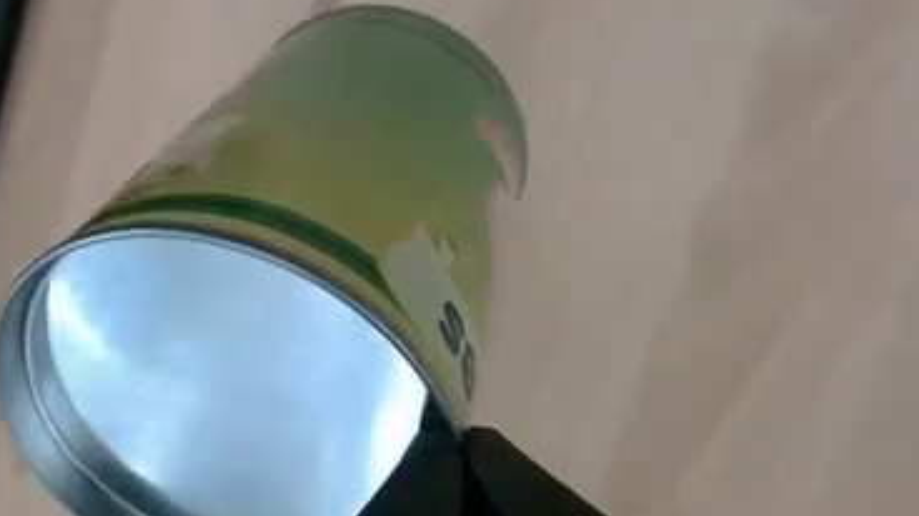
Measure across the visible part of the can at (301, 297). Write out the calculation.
Real size ≈ 11.0 cm
Edge pixels: (70, 507), (515, 104)
Size in pixels = √((515 − 70)² + (507 − 104)²) = 600 px
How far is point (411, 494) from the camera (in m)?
0.083
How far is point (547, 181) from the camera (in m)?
0.253
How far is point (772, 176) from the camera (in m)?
0.245
